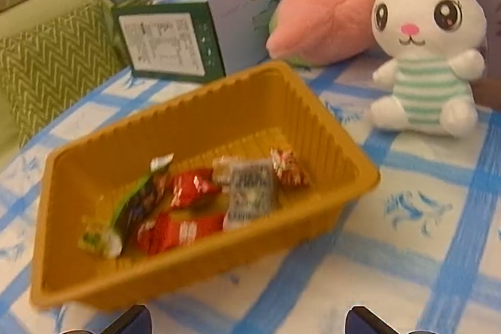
In the wrist camera's frame, what's the left/right, up/down and forward/back translation from the white plush rabbit seen at 429,22 to the red candy seen at 193,188?
[1] 213 millimetres to the left, 151 millimetres down, 38 millimetres forward [2] 213 millimetres to the left, 151 millimetres up, 38 millimetres forward [3] 213 millimetres to the right, 151 millimetres up, 38 millimetres forward [4] 213 millimetres to the right, 151 millimetres down, 38 millimetres forward
Answer: [1] 213 millimetres to the left, 151 millimetres down, 38 millimetres forward
Is the measured width of the red candy below 70 millimetres?
[1] No [2] Yes
Answer: [2] Yes
